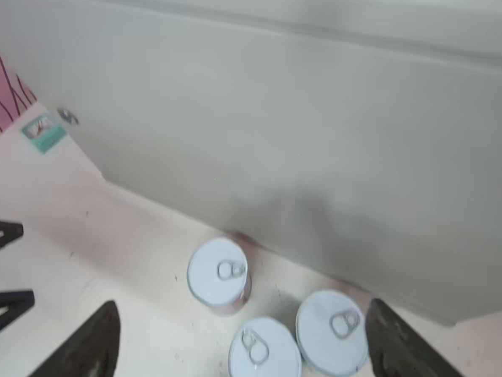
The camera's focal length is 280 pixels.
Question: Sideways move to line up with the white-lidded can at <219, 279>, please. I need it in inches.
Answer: 0.8 inches to the left.

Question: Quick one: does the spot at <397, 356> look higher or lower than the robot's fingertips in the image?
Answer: Lower.

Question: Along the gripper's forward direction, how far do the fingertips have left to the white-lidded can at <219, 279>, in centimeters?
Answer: 17.6 centimeters.

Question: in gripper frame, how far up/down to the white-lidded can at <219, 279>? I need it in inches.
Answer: 7.4 inches down.

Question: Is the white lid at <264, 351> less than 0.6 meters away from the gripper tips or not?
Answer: Yes.

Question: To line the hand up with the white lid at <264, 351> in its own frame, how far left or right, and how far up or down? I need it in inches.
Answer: 1.2 inches to the right / 8.5 inches down.

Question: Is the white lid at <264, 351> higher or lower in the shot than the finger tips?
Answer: Lower.

